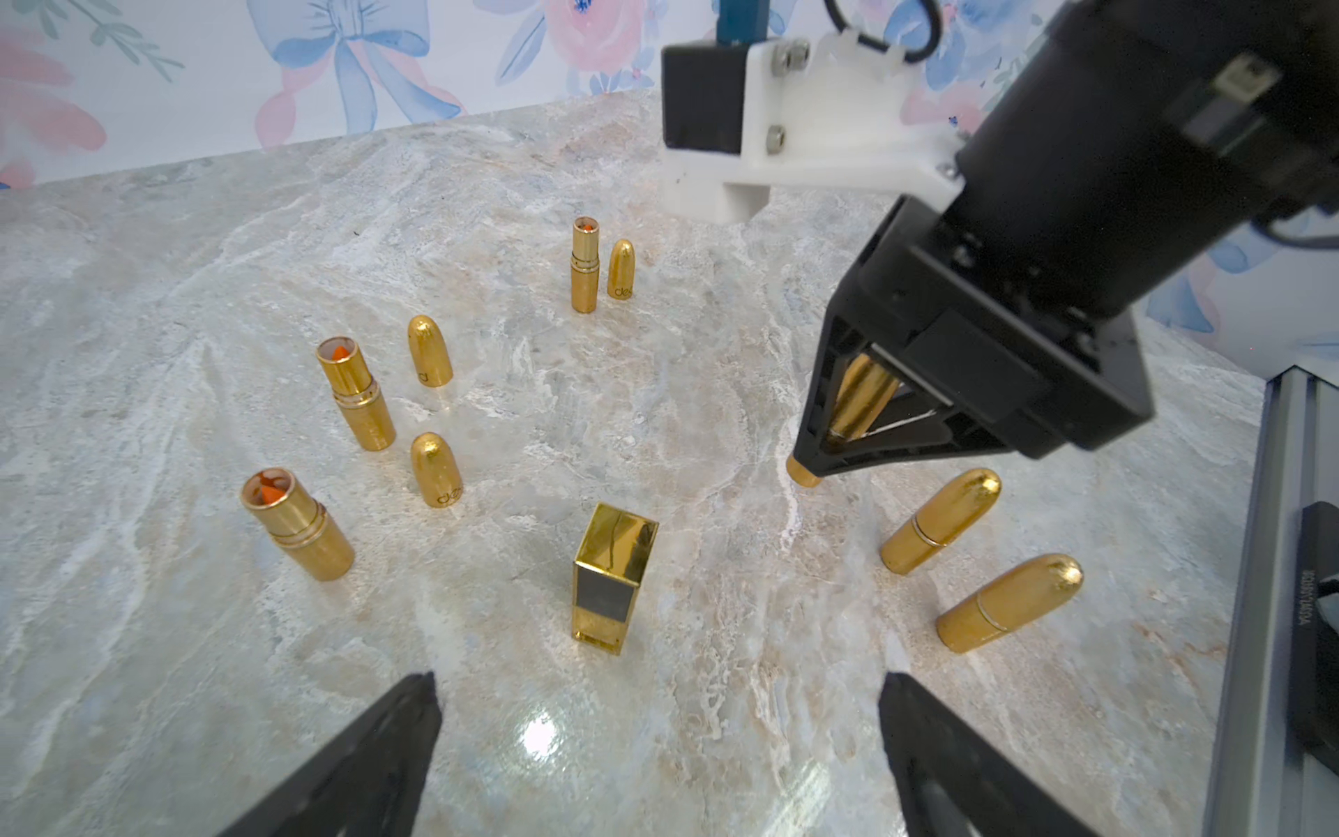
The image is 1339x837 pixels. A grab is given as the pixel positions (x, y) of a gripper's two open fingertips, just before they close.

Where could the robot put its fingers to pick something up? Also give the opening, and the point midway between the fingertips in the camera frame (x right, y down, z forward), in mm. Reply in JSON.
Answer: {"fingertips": [[312, 417], [403, 384]], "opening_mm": 41, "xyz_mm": [-148, -11, 231]}

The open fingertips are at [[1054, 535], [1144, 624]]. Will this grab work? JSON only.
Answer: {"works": false, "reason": "misses"}

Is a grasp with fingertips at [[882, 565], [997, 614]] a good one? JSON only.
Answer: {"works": false, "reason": "finger_hits_object"}

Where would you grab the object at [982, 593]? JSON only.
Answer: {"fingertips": [[994, 530], [1033, 684]]}

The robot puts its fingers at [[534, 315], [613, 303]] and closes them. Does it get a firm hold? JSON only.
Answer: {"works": false, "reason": "misses"}

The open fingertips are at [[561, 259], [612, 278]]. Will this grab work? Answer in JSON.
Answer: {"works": true}

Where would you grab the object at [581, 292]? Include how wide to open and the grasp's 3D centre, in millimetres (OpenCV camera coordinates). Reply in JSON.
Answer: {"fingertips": [[555, 266], [614, 271]], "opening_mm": 40, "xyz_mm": [-51, -99, 322]}

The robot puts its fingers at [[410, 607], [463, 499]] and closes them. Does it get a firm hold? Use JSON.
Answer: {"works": false, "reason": "finger_hits_object"}

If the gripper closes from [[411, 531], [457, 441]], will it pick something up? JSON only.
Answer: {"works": true}

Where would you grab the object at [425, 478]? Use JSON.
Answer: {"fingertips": [[396, 501], [481, 468]]}

